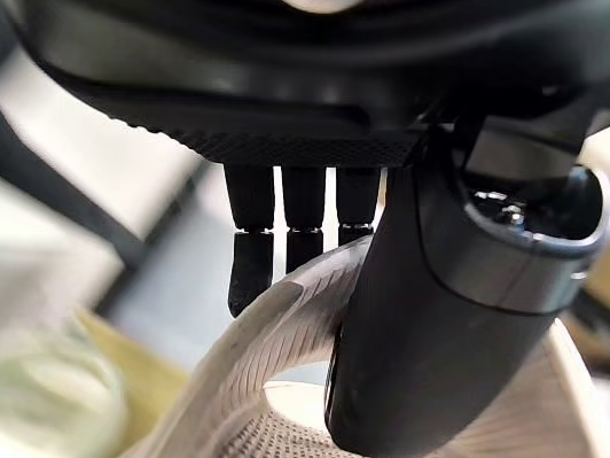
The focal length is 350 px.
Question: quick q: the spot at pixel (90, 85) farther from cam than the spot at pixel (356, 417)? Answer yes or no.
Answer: no

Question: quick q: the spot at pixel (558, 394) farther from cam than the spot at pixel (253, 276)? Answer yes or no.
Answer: no

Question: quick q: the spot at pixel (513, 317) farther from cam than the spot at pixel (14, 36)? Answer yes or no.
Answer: no

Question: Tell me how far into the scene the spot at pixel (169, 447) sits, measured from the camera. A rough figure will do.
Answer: Estimated at 8 centimetres.

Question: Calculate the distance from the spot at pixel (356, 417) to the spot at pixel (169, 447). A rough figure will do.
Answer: Estimated: 4 centimetres.

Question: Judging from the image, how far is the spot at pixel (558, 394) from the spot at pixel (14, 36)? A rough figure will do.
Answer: Roughly 25 centimetres.

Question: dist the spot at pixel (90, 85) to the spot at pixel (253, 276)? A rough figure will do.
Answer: Somewhere around 9 centimetres.

